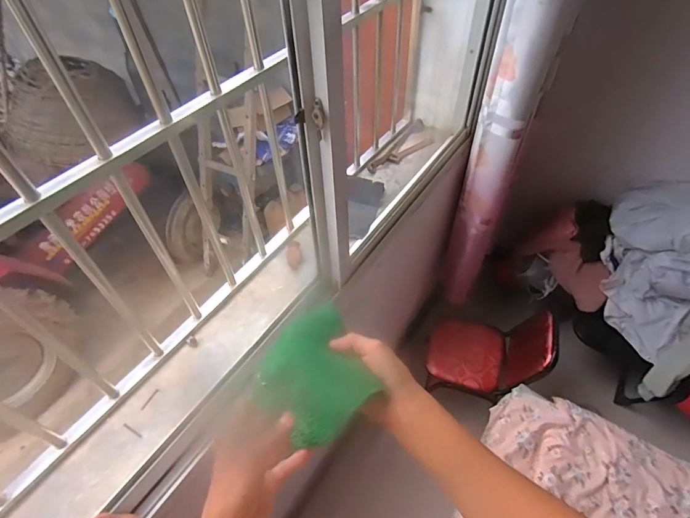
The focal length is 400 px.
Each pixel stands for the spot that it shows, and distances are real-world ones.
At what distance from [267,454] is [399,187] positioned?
108.8 centimetres

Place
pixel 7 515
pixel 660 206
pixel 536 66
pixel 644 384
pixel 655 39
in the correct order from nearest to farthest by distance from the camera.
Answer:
pixel 7 515 < pixel 536 66 < pixel 655 39 < pixel 660 206 < pixel 644 384

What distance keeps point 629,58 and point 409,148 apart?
770 millimetres

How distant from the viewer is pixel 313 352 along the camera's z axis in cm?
43.4

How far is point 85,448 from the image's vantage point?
0.789 meters

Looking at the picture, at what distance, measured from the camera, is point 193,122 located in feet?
8.566

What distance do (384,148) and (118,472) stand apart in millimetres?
1205

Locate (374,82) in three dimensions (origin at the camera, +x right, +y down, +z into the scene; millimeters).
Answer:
(92, -555, 1262)

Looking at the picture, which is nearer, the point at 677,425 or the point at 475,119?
the point at 475,119

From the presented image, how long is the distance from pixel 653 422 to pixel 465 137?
1672mm

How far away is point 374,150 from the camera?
144.4 centimetres

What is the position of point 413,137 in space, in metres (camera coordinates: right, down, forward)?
(0.254, -0.448, 1.481)

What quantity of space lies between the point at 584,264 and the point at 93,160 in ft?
6.346

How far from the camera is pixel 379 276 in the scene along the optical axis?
5.450 feet

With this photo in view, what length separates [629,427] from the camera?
78.90 inches

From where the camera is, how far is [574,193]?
1.788 meters

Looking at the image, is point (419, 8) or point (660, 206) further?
point (660, 206)

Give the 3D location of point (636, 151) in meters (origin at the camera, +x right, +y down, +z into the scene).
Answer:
(1.125, -0.415, 1.548)

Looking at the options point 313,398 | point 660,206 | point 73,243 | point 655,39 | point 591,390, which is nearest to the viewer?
point 313,398

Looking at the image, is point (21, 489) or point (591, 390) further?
point (591, 390)

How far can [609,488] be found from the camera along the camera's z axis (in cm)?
124.1

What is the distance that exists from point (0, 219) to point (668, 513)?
70.02 inches

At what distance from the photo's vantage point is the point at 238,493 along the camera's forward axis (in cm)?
30.9
